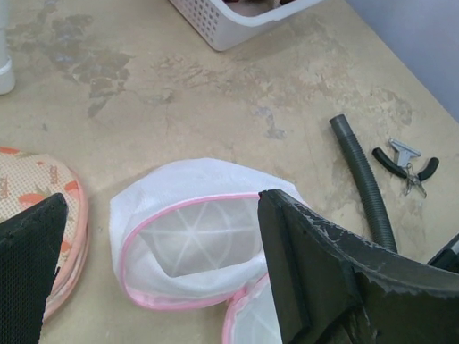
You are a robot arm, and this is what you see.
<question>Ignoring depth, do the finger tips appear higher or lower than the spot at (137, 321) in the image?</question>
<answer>higher</answer>
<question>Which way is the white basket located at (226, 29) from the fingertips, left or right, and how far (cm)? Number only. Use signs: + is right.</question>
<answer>5.9</answer>
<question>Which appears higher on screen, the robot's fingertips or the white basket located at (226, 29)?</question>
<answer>the white basket located at (226, 29)</answer>
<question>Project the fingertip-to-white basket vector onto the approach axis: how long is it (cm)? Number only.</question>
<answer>37.4</answer>
